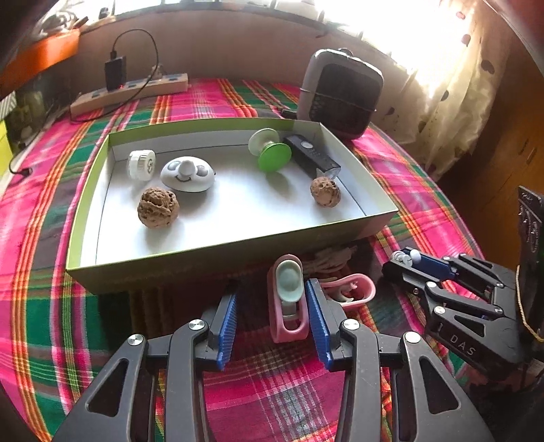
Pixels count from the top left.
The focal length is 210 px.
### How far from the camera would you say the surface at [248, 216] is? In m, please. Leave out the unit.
0.160

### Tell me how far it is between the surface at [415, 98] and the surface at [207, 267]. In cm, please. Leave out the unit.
84.2

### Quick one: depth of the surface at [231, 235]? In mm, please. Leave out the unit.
146

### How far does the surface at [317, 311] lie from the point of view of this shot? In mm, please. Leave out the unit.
90

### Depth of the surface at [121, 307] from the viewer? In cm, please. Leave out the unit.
9.8

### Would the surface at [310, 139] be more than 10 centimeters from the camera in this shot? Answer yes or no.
yes

